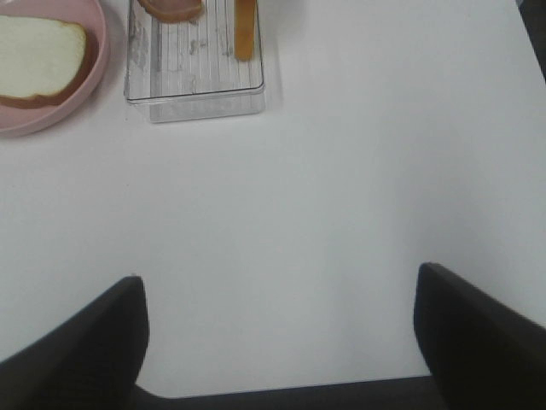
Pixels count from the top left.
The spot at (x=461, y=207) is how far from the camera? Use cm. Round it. 39 centimetres
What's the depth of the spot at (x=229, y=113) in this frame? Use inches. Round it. 17 inches
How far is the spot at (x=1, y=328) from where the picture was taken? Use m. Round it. 0.38 metres
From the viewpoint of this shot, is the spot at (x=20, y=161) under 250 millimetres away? no
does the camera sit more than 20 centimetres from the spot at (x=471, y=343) no
